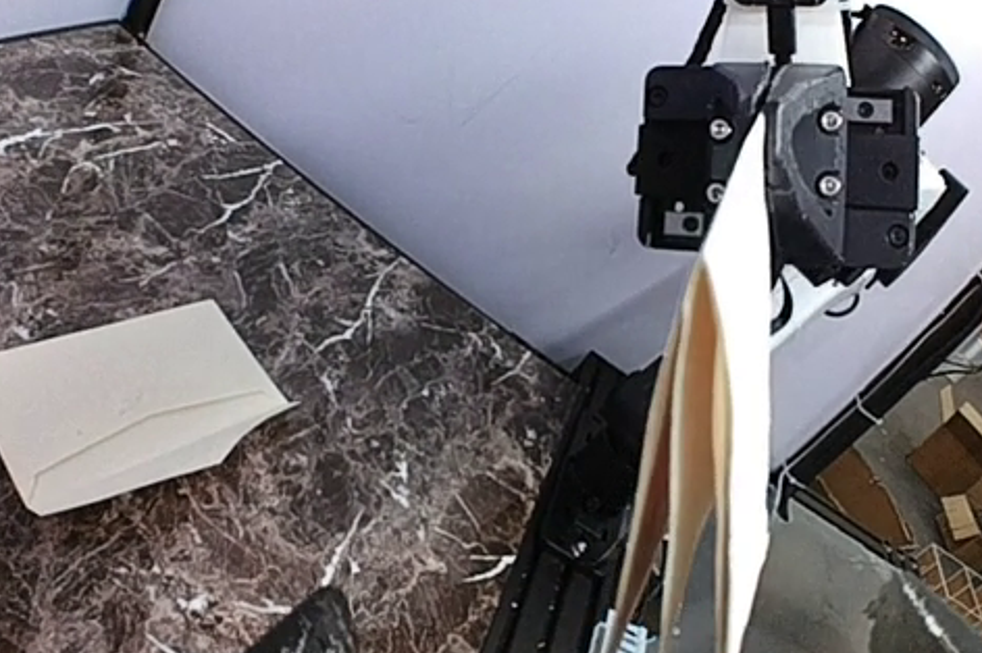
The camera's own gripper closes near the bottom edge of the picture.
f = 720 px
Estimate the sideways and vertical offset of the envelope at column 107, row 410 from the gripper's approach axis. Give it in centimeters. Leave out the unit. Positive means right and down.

(-32.2, 16.3)

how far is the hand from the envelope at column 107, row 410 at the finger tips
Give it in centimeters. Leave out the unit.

43.2

